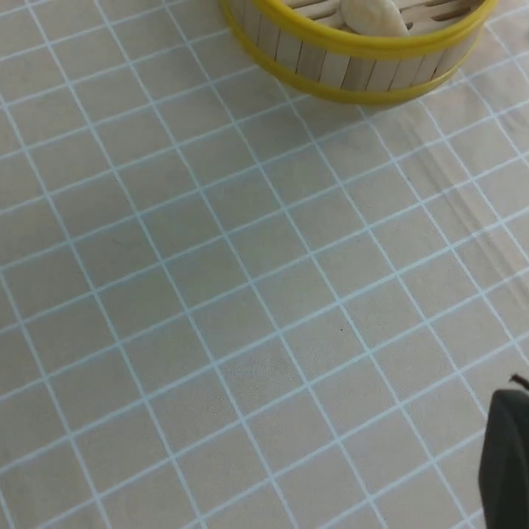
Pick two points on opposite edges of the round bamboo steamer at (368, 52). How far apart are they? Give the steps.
Actual size ≈ 17.6 cm
Endpoints: (247, 52), (470, 52)
Size in pixels = 470 - 247 = 223 px
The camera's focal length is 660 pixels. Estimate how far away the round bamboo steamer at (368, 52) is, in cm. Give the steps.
Depth = focal length * actual size / size in pixels = 660 * 17.6 / 223 = 52.1 cm
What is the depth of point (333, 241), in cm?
47.9
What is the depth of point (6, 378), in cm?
41.0
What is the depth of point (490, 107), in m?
0.549
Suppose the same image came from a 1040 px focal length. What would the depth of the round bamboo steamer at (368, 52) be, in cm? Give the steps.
Depth = focal length * actual size / size in pixels = 1040 * 17.6 / 223 = 82.1 cm
